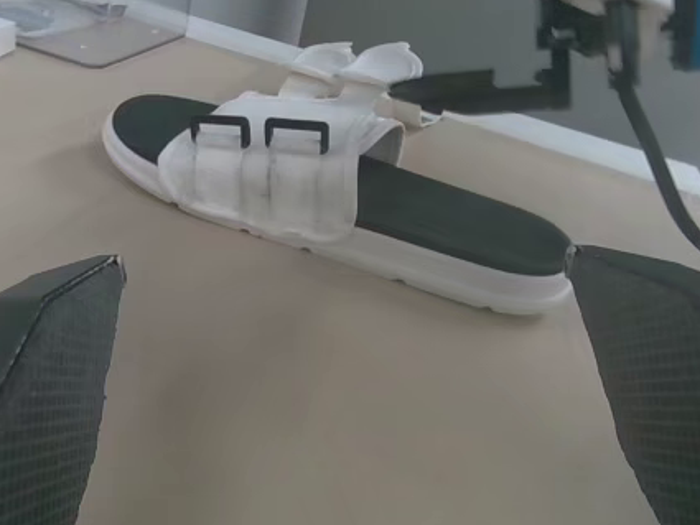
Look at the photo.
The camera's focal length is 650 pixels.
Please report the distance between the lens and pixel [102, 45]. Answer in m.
Around 0.568 metres

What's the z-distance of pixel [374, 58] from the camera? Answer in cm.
Around 34.7 centimetres

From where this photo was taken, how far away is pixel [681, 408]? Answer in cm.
Around 7.6 centimetres

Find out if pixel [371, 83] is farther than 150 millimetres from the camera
Yes

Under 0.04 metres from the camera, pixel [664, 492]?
No

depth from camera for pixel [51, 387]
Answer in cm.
Around 7.0 centimetres

